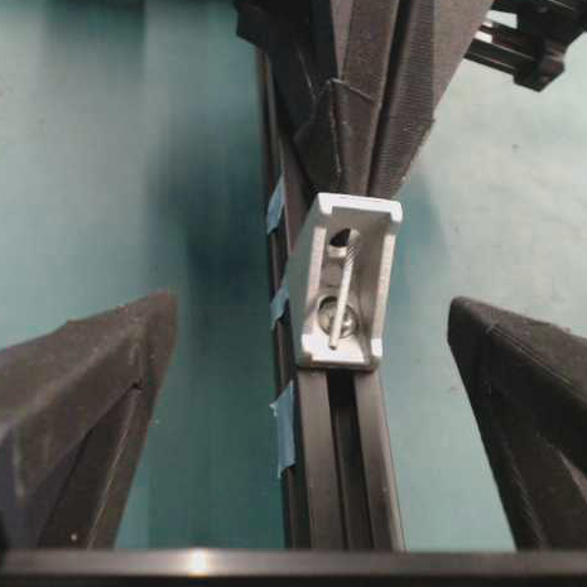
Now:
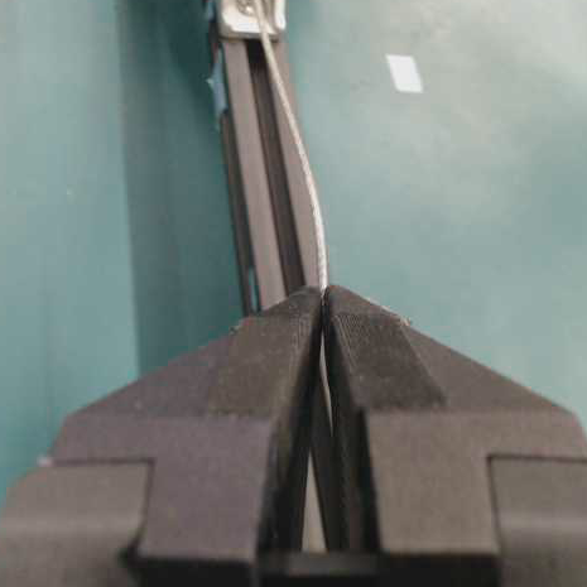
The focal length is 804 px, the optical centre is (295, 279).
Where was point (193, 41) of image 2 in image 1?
[252, 319]
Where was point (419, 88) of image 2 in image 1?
hidden
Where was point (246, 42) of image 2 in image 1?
[329, 372]
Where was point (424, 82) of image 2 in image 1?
hidden
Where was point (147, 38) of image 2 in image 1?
[193, 315]
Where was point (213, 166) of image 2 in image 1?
[268, 515]
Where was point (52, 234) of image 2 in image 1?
out of view
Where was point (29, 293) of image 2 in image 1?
out of view
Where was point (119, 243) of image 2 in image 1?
out of view
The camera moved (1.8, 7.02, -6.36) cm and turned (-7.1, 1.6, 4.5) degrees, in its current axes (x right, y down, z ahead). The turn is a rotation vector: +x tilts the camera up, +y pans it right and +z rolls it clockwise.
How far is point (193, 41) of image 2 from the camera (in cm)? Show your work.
Same point in image 1: (252, 319)
Lens distortion: small
With the camera's turn undone = (252, 319) rotated by (7.1, -1.6, -4.5) degrees = (229, 223)
Shift in y = 223 − 41 = 182 px
Pixels from centre = 223 − 279 = -56 px
Depth = (focal length × move down − pixels from centre × move ahead) ÷ shift = (804 × 7.02 − (-56) × (-6.36)) ÷ 182 = (5644.08 − 356.16) ÷ 182 = 5287.92 ÷ 182 = 29.1 cm
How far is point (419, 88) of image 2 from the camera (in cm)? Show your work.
Same point in image 1: hidden, so can't triangulate
Estimated depth ≈ 30.3 cm
